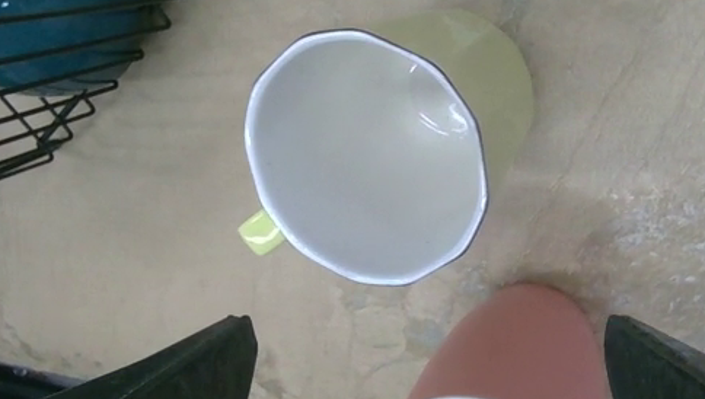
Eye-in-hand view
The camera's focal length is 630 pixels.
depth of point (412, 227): 22.0 centimeters.
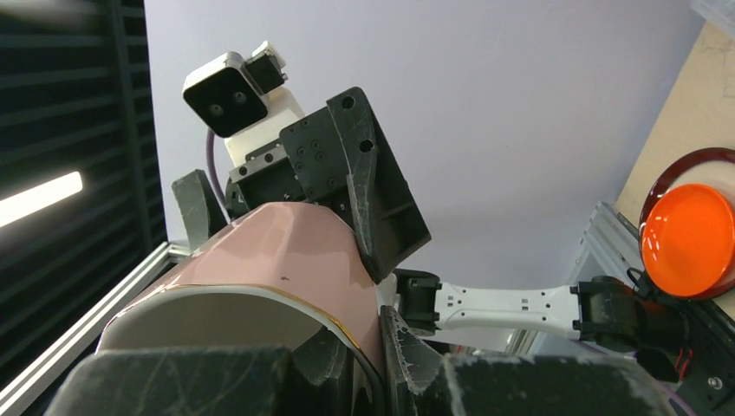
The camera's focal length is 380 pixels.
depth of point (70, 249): 223.1 centimeters.
